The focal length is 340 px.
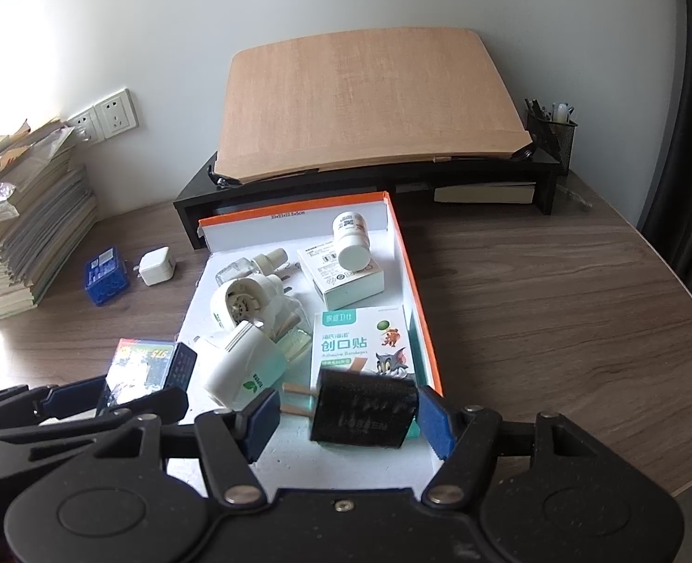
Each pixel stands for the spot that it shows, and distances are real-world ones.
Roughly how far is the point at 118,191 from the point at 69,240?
0.148 m

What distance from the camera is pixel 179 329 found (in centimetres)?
32.2

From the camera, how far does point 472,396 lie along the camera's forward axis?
0.755ft

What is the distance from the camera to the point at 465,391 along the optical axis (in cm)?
23.4

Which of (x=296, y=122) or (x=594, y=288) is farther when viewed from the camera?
(x=296, y=122)

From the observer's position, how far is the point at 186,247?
0.448 metres

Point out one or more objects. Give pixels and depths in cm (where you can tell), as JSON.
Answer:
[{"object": "white pill bottle", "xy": [352, 237], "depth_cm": 29.7}, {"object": "bandage carton", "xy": [361, 342], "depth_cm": 24.0}, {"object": "black plug charger", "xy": [366, 414], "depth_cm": 12.4}, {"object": "white carton", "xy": [347, 282], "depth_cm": 30.0}, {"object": "mesh pen holder", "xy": [551, 132]}]

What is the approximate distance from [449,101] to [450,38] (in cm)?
14.8

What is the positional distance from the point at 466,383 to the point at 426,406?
143mm

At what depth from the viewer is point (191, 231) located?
420 mm

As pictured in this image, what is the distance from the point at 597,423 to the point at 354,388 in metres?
0.204

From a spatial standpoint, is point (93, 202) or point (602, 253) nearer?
point (602, 253)

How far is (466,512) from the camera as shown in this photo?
49 mm

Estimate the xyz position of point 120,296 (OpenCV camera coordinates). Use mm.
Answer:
(-294, 14, 385)

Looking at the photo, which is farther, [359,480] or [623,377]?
[623,377]

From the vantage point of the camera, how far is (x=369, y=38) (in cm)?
42.9

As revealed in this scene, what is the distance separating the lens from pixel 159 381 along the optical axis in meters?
0.156

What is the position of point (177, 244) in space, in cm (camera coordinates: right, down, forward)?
(-24.1, -5.6, 45.8)
